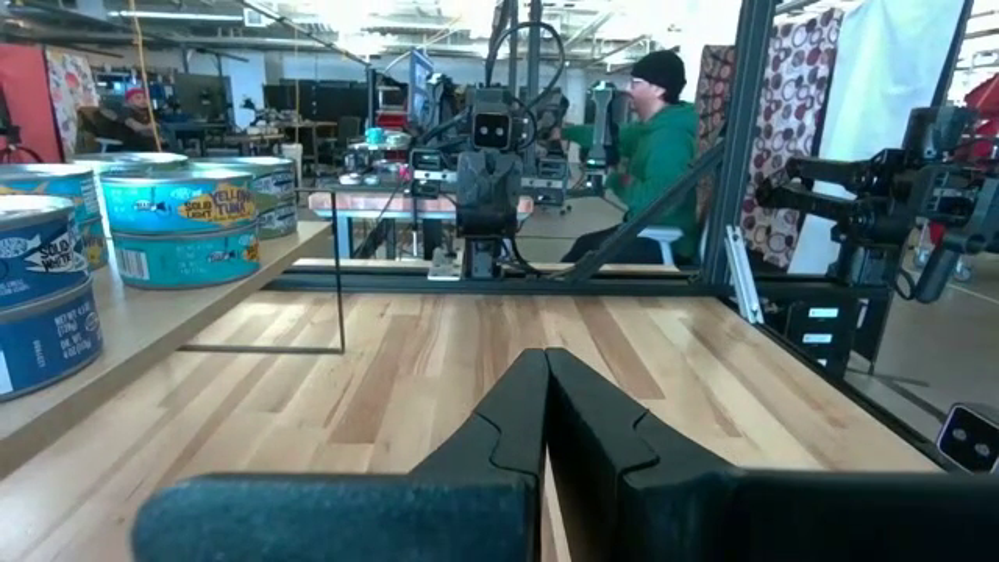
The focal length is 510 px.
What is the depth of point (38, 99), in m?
3.912
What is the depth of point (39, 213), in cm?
19.2
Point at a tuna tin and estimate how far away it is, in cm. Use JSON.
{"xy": [209, 258], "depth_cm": 31.7}
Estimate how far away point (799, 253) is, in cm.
256.3
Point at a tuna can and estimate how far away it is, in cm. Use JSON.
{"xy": [50, 328], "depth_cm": 19.4}
